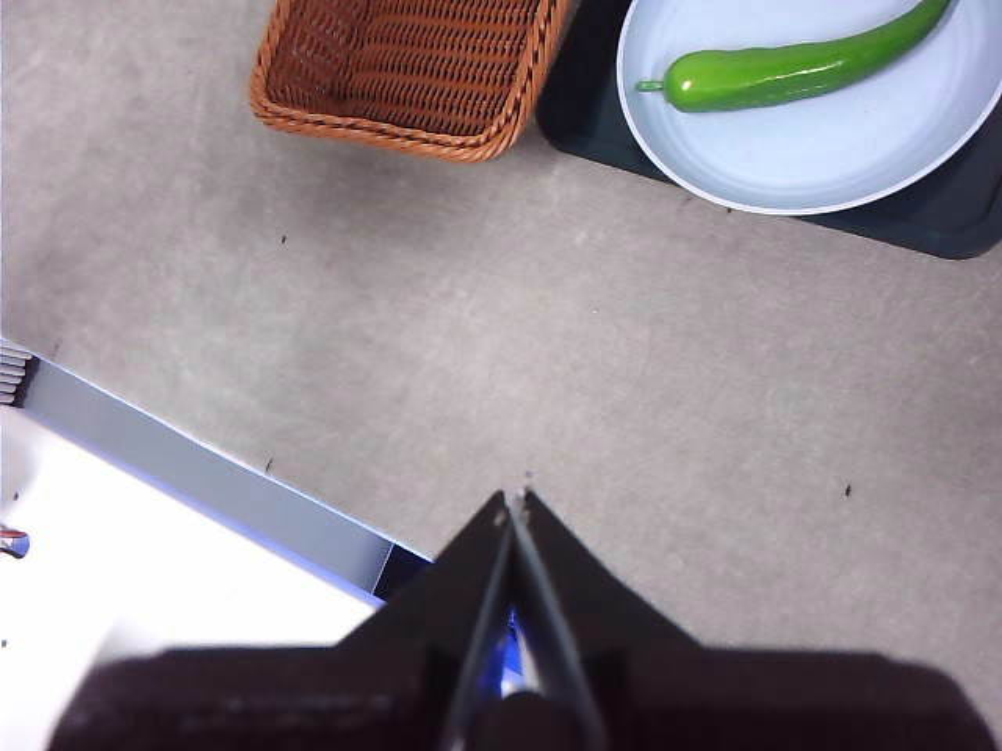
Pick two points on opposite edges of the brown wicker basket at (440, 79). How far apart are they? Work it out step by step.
Physical size ≈ 17.1 cm
Edges: (251, 80), (544, 80)
Apparent size = 544 - 251 = 293 px
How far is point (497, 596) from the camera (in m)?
0.101
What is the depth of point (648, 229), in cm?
41.3
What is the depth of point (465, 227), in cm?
45.0
